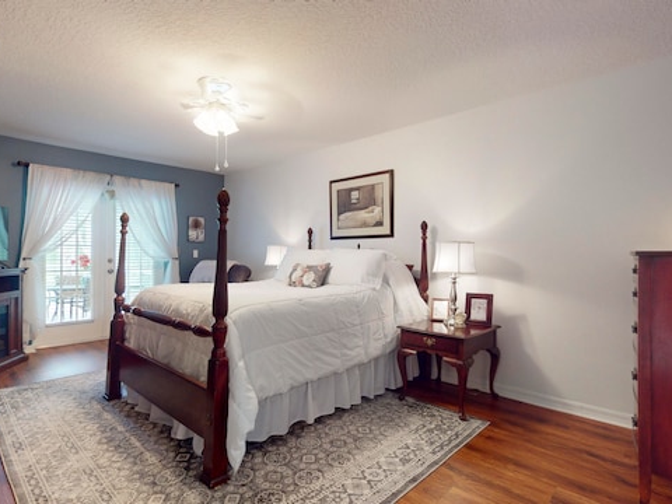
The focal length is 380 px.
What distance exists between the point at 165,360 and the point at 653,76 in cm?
370

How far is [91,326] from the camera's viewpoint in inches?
186

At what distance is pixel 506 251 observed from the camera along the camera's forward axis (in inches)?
125

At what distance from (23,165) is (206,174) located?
231cm

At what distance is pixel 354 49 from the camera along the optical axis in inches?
92.5

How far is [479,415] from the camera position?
279cm

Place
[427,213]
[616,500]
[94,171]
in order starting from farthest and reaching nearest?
1. [94,171]
2. [427,213]
3. [616,500]

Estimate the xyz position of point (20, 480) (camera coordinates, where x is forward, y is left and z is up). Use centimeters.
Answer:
(181, 158, -114)

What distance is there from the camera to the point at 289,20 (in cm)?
204

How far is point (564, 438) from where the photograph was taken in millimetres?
2446

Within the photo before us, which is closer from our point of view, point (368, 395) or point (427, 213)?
point (368, 395)

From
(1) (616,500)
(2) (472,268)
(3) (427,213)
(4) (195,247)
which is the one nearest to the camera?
(1) (616,500)

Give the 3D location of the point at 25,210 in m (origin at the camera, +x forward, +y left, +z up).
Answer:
(4.13, 3.54, 0.47)

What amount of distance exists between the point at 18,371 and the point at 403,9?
4.39 meters

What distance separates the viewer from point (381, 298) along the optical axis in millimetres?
3165

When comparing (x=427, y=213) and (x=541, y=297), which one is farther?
(x=427, y=213)

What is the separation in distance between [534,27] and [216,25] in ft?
5.82

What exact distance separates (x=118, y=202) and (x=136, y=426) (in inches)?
136

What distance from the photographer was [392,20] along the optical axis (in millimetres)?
2069

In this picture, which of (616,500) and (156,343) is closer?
(616,500)

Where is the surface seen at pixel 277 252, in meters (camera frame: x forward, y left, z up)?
(4.78, 0.75, -0.01)

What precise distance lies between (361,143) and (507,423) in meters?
2.97

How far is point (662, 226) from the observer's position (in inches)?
100
